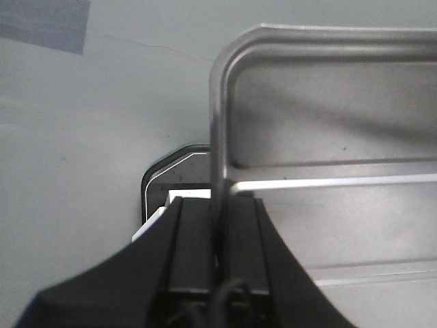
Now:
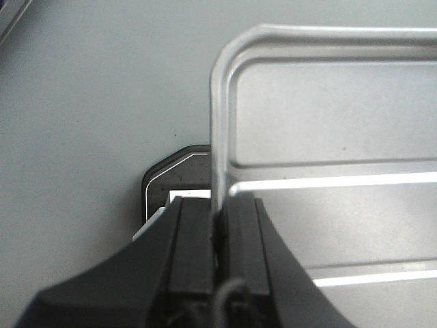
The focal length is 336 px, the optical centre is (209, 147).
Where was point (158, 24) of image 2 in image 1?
[158, 25]
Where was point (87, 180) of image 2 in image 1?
[88, 178]
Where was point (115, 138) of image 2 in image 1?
[115, 137]
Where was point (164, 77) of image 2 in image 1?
[163, 77]
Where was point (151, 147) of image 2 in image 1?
[150, 146]
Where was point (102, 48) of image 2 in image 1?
[102, 48]
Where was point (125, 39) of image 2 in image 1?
[125, 40]
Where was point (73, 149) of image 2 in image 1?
[74, 148]
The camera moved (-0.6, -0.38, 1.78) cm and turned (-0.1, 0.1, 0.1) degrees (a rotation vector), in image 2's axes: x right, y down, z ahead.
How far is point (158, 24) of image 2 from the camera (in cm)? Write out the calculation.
Match in image 1: (158, 25)
Lens distortion: small
With the camera's turn undone = (158, 25) rotated by (0.1, -0.1, -0.1) degrees = (157, 24)
Shift in x = 157 - 158 = -1 px, too small to triangulate
Depth: about 89.3 cm
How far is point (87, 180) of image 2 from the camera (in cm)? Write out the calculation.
Match in image 1: (88, 178)
Lens distortion: small
With the camera's turn undone = (88, 178) rotated by (0.1, -0.1, -0.1) degrees = (87, 178)
Shift in y = 178 - 180 = -2 px, too small to triangulate
Depth: about 90.1 cm
